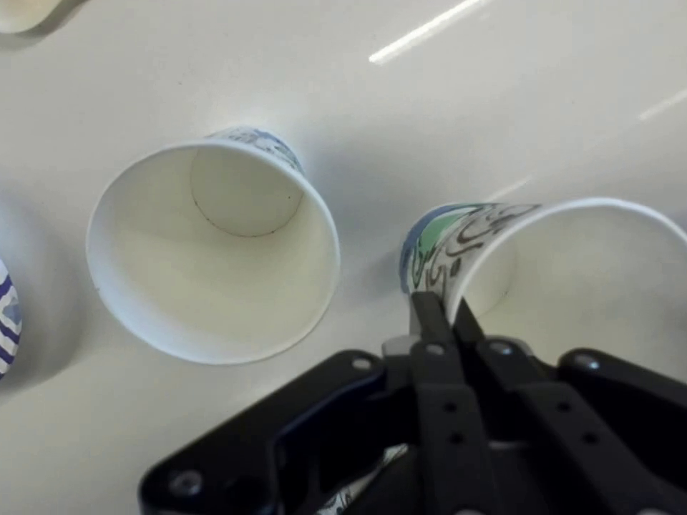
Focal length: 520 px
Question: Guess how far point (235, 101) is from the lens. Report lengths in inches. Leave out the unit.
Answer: 10.8

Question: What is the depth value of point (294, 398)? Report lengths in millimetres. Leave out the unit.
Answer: 107

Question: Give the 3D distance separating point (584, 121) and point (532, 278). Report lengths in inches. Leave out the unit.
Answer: 4.5

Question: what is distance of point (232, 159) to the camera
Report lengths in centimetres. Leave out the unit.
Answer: 28.5

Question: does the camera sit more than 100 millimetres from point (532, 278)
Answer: yes

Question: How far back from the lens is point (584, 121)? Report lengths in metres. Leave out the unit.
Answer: 0.291

